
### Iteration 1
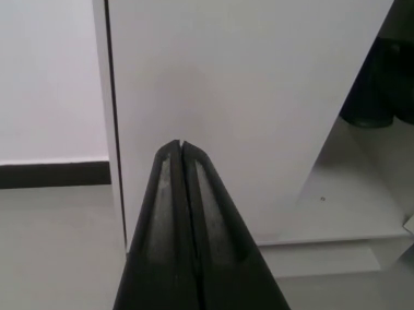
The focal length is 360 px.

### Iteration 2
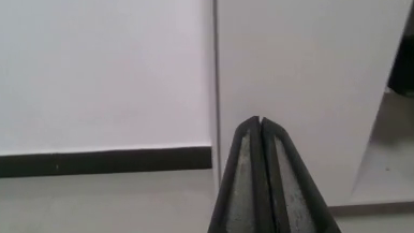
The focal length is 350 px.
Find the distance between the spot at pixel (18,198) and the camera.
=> 74.2cm
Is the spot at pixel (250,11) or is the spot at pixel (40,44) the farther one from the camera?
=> The spot at pixel (40,44)
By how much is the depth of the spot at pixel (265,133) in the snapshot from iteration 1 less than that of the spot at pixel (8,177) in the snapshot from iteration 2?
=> 41.9cm
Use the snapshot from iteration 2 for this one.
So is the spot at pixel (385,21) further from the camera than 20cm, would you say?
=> Yes
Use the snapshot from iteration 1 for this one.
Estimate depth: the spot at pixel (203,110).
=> 32.1cm
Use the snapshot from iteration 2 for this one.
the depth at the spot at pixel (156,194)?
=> 73.4cm
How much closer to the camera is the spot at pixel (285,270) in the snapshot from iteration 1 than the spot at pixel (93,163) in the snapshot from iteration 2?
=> 14.3cm
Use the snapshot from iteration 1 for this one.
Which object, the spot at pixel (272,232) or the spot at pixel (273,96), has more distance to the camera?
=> The spot at pixel (272,232)
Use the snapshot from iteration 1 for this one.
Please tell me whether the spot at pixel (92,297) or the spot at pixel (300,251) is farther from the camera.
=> The spot at pixel (300,251)
